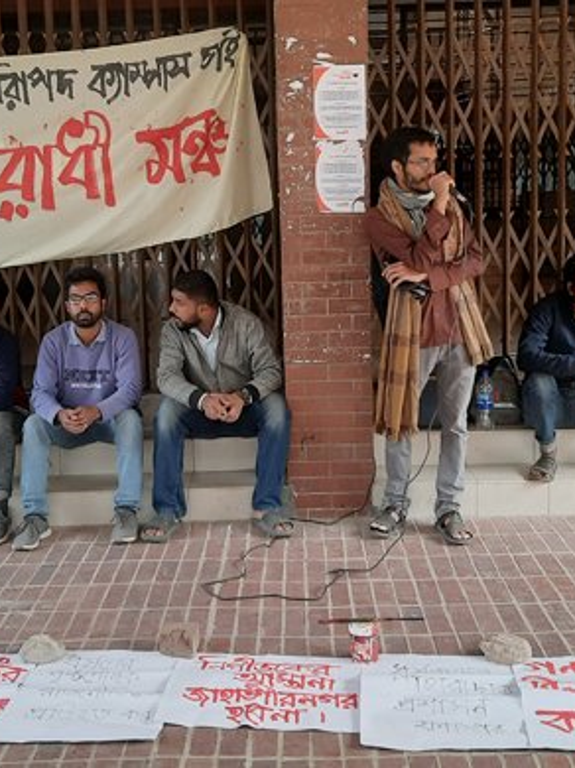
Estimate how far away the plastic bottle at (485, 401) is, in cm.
590.6
